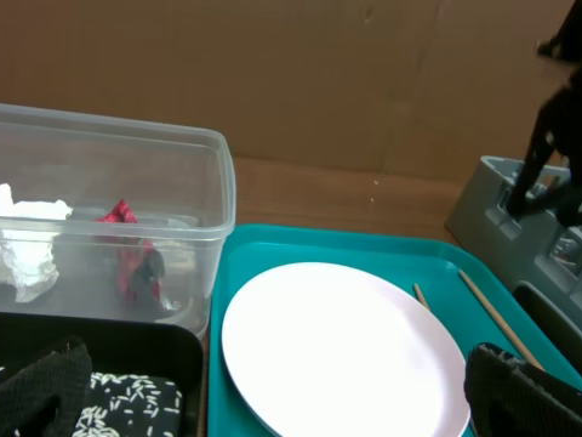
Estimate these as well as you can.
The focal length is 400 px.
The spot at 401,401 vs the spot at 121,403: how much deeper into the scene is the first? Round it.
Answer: 4 cm.
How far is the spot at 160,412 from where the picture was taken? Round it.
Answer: 24 cm.
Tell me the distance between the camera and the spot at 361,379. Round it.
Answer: 29 cm.
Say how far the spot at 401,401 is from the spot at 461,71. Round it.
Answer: 51 cm.
